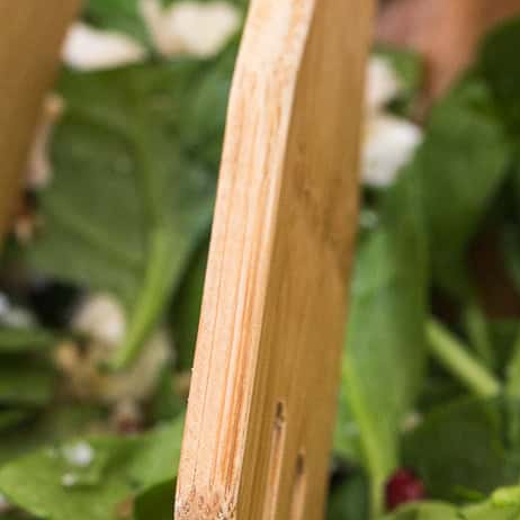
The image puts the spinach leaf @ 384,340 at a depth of 42 cm.
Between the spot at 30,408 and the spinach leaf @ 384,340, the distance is 8 cm.
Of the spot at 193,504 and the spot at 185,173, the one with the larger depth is the spot at 185,173.
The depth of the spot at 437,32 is 49 cm.
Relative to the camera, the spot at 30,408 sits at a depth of 43 cm.
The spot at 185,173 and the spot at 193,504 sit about 17 cm from each other.
